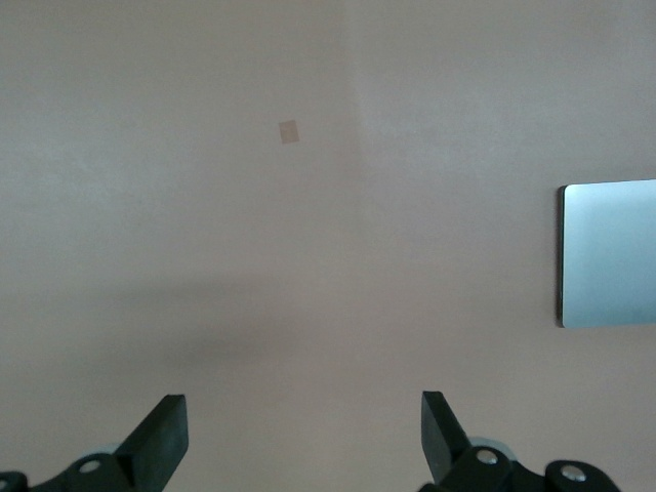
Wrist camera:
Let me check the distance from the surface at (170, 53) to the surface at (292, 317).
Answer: 403 mm
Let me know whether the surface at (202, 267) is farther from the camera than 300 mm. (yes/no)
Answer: Yes
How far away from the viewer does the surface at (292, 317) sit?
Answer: 584 mm
